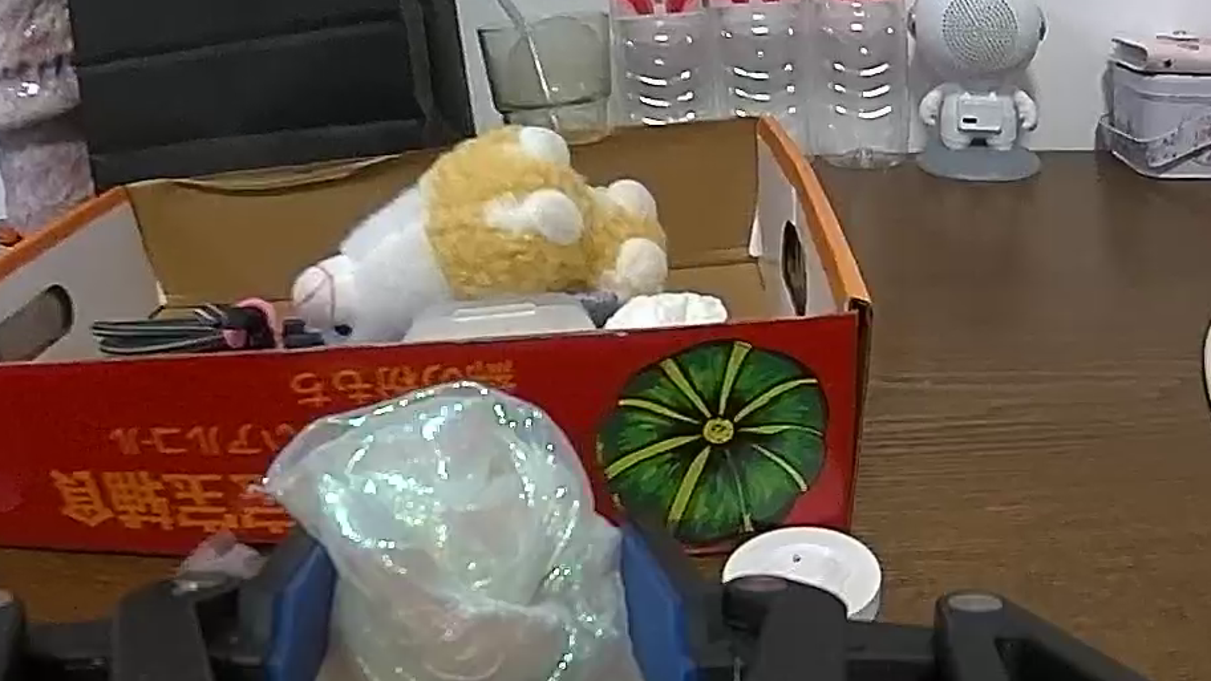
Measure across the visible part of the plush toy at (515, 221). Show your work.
Actual size ≈ 12.2 cm
Endpoints: (334, 255), (651, 197)
Apparent size = sqrt((651 - 334)^2 + (255 - 197)^2) = 322 px
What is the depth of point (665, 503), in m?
0.25
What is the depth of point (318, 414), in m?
0.26
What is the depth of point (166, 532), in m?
0.29
